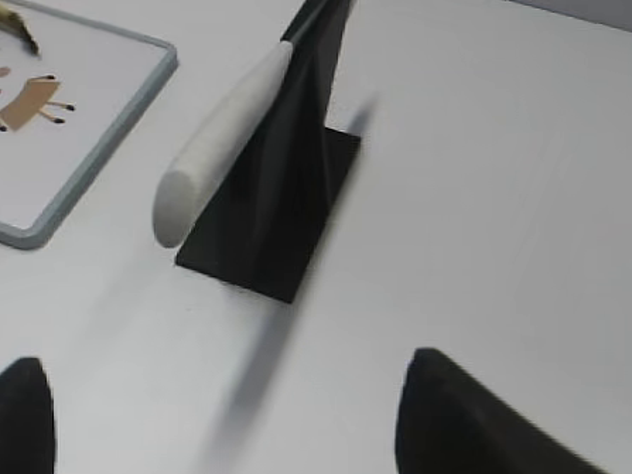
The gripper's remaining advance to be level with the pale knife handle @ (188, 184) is 0.165 meters.
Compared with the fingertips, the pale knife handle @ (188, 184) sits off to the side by 0.014 meters left.
